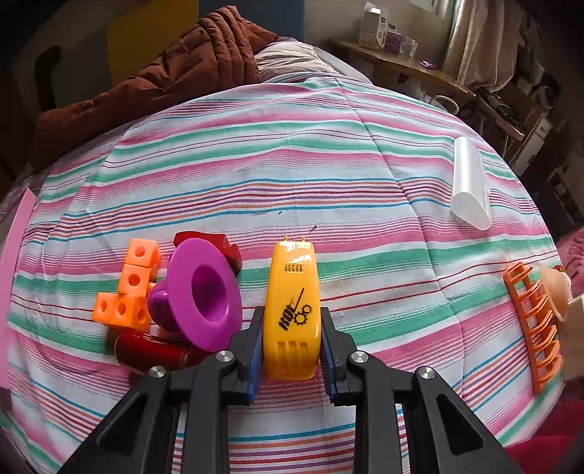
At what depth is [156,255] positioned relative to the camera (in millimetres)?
129

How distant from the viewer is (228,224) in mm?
157

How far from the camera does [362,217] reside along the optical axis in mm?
162

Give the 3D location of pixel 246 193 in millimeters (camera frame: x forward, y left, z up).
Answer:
(171, 35, 49)

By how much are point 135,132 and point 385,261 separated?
0.330 meters

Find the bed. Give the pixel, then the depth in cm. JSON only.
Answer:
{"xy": [292, 164], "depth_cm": 18.9}

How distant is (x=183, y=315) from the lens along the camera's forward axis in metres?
0.085

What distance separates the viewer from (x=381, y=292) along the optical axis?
0.133m

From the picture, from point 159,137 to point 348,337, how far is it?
29.0cm

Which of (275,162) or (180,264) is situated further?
(275,162)

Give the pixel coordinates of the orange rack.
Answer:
(533,324)

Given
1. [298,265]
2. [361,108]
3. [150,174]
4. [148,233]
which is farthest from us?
[361,108]

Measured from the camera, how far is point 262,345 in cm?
9.5

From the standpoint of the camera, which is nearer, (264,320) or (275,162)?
(264,320)

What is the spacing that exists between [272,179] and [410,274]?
0.130 meters

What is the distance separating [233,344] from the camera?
0.086 metres

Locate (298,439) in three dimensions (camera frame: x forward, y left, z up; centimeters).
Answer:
(8.9, -0.4, -9.8)

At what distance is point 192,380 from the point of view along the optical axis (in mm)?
68
